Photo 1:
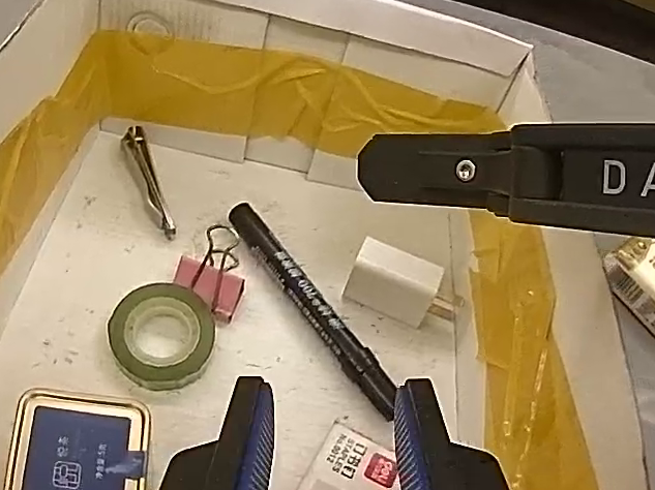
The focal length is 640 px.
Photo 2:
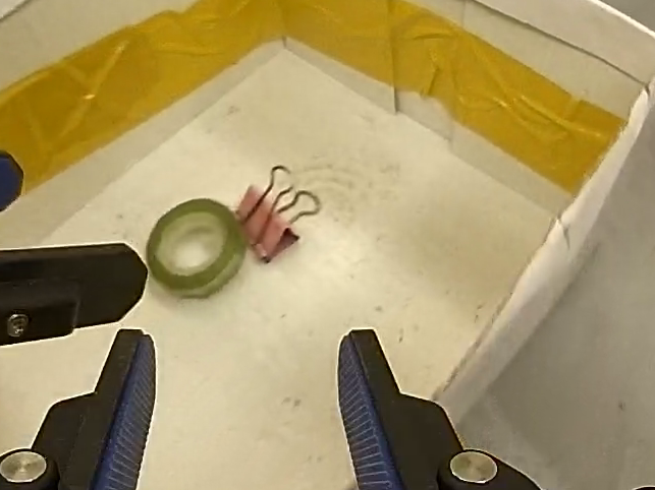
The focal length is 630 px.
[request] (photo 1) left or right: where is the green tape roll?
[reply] Left
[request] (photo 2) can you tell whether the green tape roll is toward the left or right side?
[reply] Left
